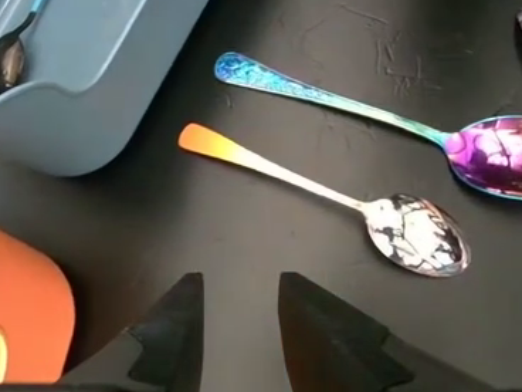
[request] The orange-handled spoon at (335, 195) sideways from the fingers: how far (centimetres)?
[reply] Maybe 6.2 centimetres right.
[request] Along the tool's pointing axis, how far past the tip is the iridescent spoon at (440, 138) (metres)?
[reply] Something like 0.141 metres.
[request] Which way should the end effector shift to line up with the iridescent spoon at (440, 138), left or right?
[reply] Pretty sure it's right.
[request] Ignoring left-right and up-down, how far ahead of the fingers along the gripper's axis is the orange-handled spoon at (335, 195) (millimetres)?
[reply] I'd say 135 millimetres.
